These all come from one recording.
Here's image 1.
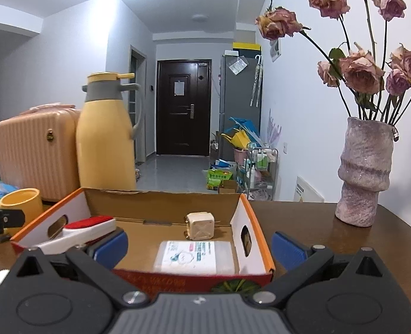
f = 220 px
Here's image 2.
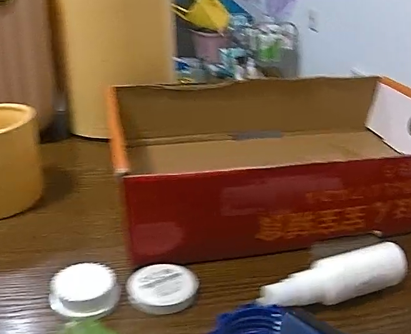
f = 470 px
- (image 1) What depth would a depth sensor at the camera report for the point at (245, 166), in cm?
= 235
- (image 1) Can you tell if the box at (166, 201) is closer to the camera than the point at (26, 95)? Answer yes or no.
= Yes
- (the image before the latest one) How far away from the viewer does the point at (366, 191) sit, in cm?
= 40
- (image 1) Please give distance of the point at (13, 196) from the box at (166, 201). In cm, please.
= 35
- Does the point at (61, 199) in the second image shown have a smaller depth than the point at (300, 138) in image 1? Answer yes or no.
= Yes
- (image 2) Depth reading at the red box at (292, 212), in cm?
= 32
